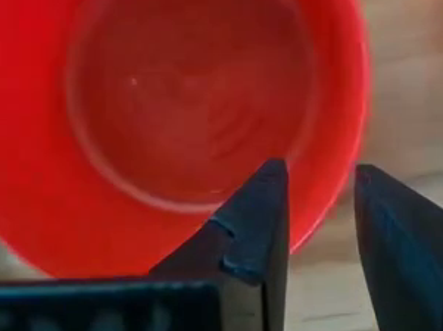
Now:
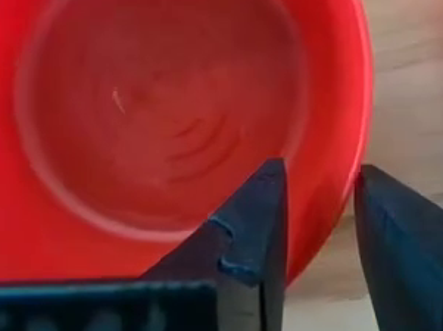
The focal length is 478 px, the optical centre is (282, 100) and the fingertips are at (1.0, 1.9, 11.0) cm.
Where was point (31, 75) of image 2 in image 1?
[76, 71]
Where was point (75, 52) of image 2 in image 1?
[113, 50]
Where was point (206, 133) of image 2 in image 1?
[231, 118]
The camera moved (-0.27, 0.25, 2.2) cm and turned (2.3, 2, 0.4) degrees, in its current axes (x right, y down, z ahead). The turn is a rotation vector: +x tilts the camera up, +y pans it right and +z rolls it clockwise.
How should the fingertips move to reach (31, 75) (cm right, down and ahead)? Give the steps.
In image 1: (76, 71)
Lens distortion: small
With the camera's turn undone = (76, 71) rotated by (-2.3, -2, -0.4) degrees = (56, 91)
Shift in x = 56 - 31 = 25 px
Pixels from centre = 56 - 282 = -226 px
Depth = (focal length · move right - pixels from centre · move ahead) / shift = (478 · (-0.27) - (-226) · 2.2) / 25 = (-129.06 - (-497.2)) / 25 = 368.14 / 25 = 14.7 cm
Right of the camera = (x - centre x) · depth / focal length = (31 - 282) · 14.7 / 478 = -7.7 cm
Down from the camera = (y - centre y) · depth / focal length = (75 - 100) · 14.7 / 478 = -0.8 cm
Offset = (right, down, depth) - fingertips = (-7.7, -0.8, 14.7) - (1.0, 1.9, 11.0) = (-8.7, -2.7, 3.7) cm
Between the fingers? no
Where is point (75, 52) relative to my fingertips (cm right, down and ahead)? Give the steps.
In image 1: (113, 50)
Lens distortion: small
With the camera's turn undone = (113, 50) rotated by (-2.3, -2, -0.4) degrees = (94, 70)
Shift in x = 94 - 75 = 19 px
Pixels from centre = 94 - 282 = -188 px
Depth = (focal length · move right - pixels from centre · move ahead) / shift = (478 · (-0.27) - (-188) · 2.2) / 19 = (-129.06 - (-413.6)) / 19 = 284.54 / 19 = 15.0 cm
Right of the camera = (x - centre x) · depth / focal length = (75 - 282) · 15.0 / 478 = -6.5 cm
Down from the camera = (y - centre y) · depth / focal length = (52 - 100) · 15.0 / 478 = -1.5 cm
Offset = (right, down, depth) - fingertips = (-6.5, -1.5, 15.0) - (1.0, 1.9, 11.0) = (-7.5, -3.4, 4.0) cm
Between the fingers? no
